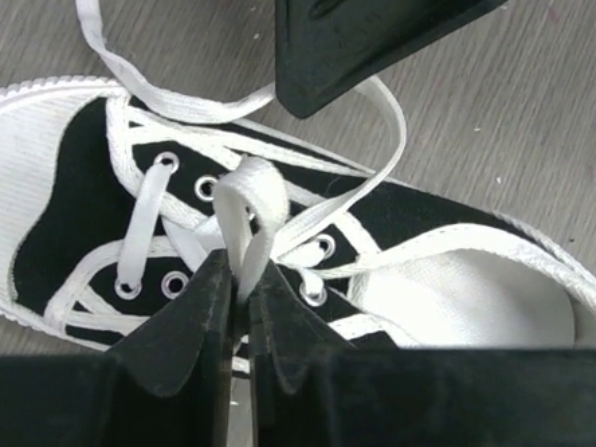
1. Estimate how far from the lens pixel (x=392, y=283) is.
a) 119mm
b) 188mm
b)
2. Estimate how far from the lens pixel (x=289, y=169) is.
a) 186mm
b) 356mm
a)
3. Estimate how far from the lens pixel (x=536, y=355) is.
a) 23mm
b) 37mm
b)
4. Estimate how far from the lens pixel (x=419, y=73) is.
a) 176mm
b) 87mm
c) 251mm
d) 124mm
c)
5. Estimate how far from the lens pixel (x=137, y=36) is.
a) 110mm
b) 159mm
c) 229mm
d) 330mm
c)
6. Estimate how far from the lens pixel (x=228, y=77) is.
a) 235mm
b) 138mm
a)
